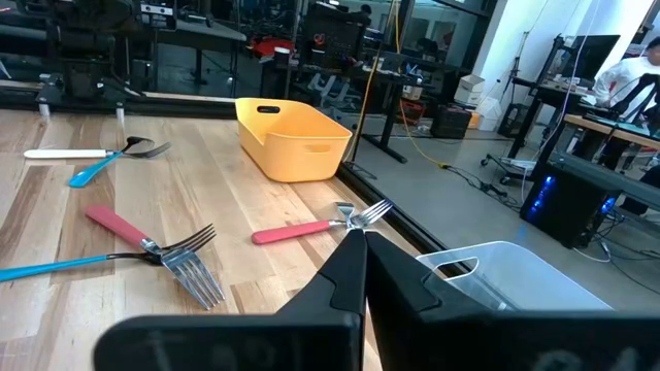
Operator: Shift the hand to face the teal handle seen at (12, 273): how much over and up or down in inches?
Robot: 10.5 inches to the left, 4.0 inches down
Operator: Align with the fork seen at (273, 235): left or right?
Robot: left
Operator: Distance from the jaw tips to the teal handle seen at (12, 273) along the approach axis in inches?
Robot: 4.9 inches
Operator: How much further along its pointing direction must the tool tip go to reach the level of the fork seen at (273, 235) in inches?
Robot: 9.3 inches
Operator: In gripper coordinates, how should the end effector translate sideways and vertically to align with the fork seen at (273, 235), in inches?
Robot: 3.2 inches to the left, 5.1 inches down
